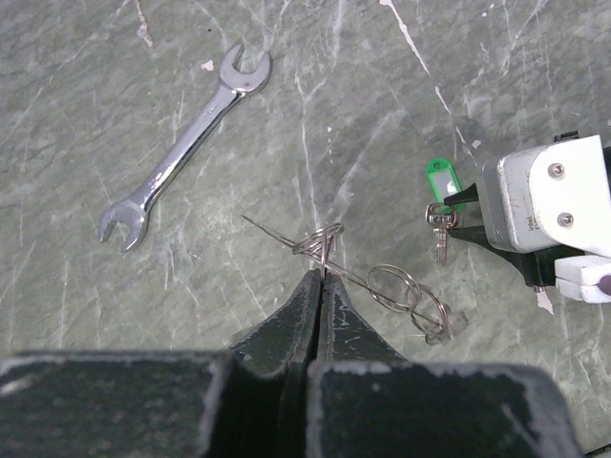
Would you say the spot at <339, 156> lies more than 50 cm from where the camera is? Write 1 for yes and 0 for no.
0
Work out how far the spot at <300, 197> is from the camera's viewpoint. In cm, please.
about 36.4 cm
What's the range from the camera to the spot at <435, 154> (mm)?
about 345 mm
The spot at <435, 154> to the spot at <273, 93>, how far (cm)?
about 15.8 cm
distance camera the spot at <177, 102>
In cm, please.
about 40.2 cm
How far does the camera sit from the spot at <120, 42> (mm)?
about 426 mm
